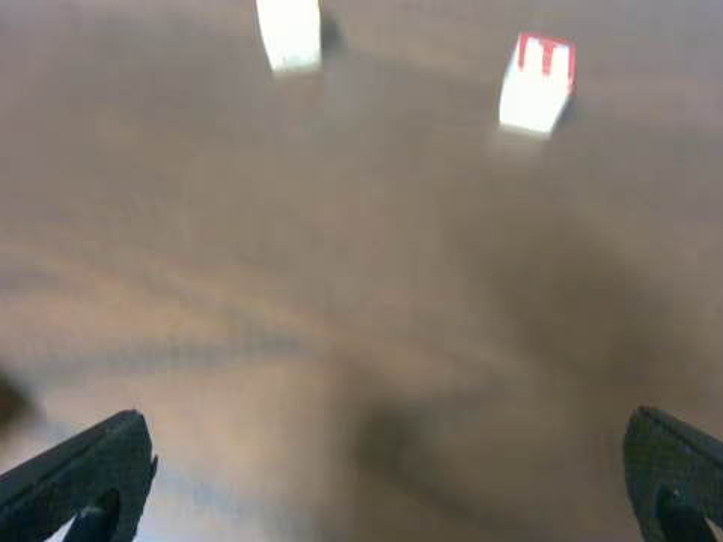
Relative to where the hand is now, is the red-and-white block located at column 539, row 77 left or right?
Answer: right
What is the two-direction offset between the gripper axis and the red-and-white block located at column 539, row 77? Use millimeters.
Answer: 79 millimeters to the right; 57 millimeters up
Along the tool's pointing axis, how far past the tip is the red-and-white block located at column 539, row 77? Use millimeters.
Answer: 190 millimeters
